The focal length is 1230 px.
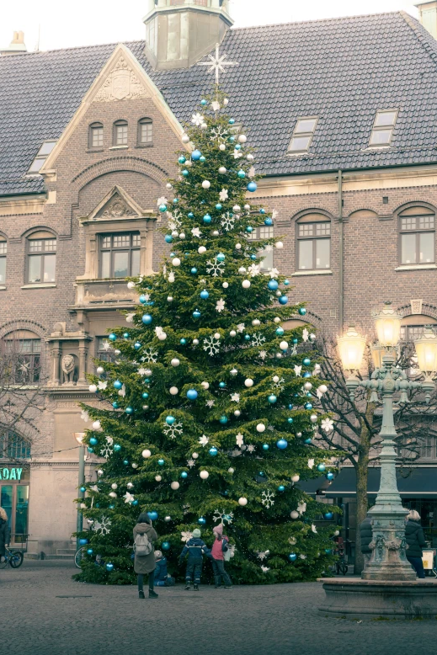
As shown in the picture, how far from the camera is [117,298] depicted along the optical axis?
4056 cm

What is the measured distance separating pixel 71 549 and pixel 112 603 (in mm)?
19715

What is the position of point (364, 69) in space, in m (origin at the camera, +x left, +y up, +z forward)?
(-5.06, 8.96, 42.57)

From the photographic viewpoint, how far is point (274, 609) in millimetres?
19952

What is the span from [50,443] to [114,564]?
15.6 metres

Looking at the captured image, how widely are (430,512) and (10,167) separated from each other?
19255 mm

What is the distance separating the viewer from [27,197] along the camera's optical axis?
141ft

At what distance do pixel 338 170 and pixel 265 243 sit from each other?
1186cm

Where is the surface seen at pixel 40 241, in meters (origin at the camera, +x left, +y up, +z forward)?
(6.22, 3.02, 42.91)

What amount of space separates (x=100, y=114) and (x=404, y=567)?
84.9 ft

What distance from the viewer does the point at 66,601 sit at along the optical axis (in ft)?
70.4

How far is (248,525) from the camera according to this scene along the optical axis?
25.7 m

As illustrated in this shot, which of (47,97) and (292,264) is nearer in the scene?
(292,264)

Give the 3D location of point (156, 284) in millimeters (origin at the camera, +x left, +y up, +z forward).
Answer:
(1421, 989, 27953)

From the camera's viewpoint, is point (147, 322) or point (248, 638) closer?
point (248, 638)

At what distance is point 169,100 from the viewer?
43.9 meters

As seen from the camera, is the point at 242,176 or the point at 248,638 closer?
the point at 248,638

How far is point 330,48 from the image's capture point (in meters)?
44.0

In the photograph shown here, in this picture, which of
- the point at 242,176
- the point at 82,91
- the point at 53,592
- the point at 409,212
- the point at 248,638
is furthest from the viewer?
the point at 82,91

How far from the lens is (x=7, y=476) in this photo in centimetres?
4296

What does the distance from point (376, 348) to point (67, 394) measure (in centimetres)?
2163

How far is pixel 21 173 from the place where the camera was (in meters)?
43.9

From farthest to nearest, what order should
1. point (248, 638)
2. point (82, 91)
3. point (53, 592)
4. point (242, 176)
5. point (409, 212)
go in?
1. point (82, 91)
2. point (409, 212)
3. point (242, 176)
4. point (53, 592)
5. point (248, 638)
